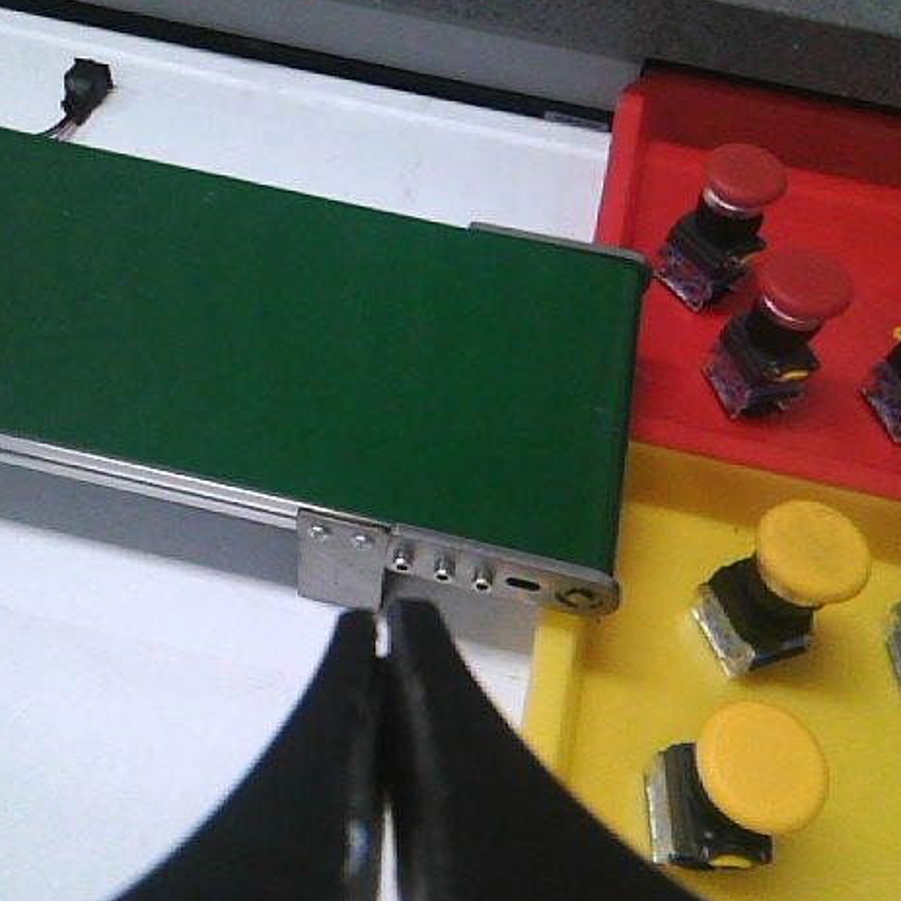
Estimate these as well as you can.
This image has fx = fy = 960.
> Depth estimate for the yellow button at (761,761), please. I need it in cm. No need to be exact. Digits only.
28
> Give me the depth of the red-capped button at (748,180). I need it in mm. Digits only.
426
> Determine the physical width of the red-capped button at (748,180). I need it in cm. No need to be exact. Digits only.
3
